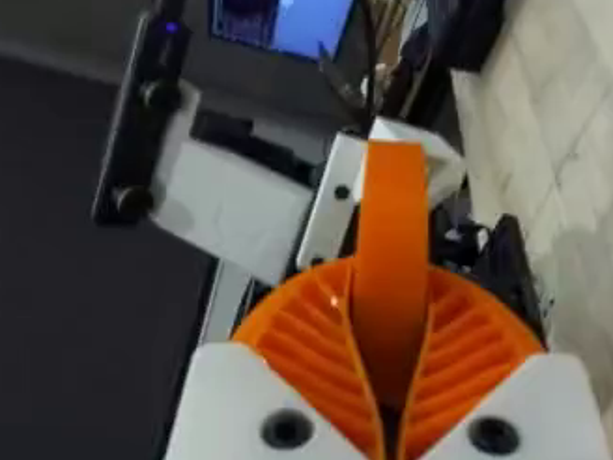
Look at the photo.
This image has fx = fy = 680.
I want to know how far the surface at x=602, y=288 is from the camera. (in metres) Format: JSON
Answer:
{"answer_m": 0.42}
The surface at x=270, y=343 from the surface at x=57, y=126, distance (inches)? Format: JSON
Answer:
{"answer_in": 154}
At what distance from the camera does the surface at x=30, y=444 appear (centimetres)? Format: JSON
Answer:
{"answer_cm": 254}
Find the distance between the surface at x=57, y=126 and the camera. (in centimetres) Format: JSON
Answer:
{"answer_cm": 379}
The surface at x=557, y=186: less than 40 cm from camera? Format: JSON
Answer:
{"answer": false}
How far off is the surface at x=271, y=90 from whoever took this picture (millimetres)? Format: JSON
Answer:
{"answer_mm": 4752}
